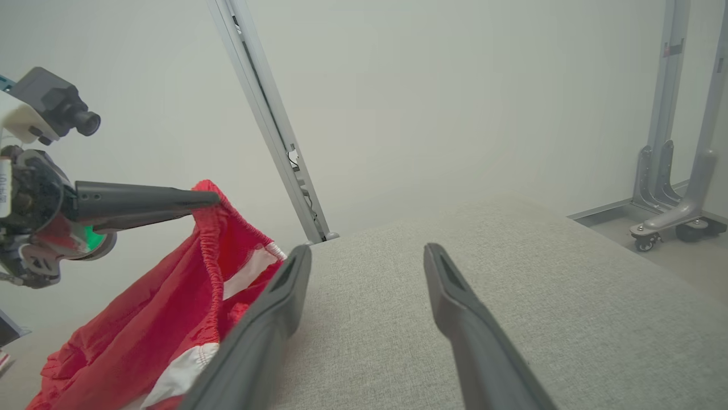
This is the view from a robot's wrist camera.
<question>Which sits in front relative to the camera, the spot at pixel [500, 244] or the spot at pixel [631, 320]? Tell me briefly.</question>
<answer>The spot at pixel [631, 320], it seems.</answer>
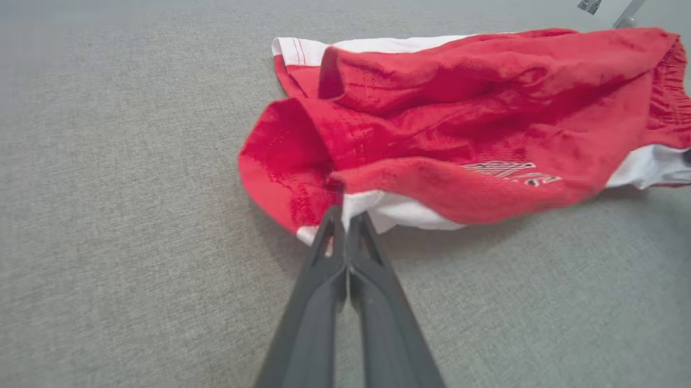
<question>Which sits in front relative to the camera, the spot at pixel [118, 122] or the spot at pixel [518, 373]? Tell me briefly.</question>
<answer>The spot at pixel [518, 373], it seems.</answer>
